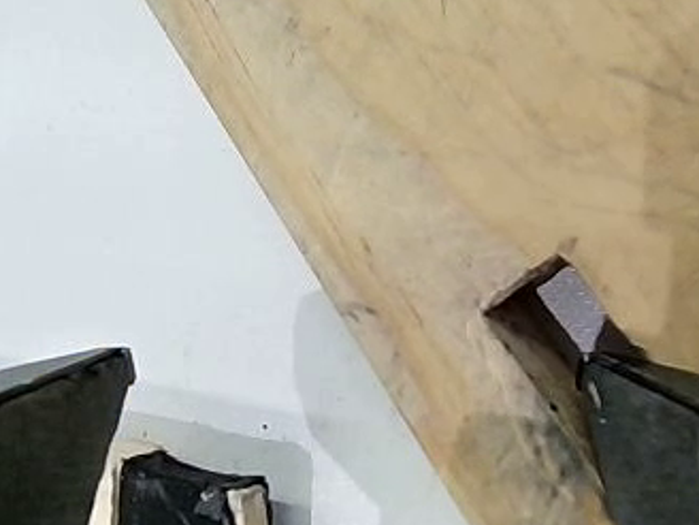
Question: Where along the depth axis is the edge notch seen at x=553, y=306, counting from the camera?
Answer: 100 mm or so.

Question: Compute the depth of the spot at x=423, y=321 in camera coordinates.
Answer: 100 mm from the camera.

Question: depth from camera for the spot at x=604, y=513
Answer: 83 mm or so.

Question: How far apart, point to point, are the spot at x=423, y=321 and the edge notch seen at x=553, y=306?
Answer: The distance is about 21 mm.

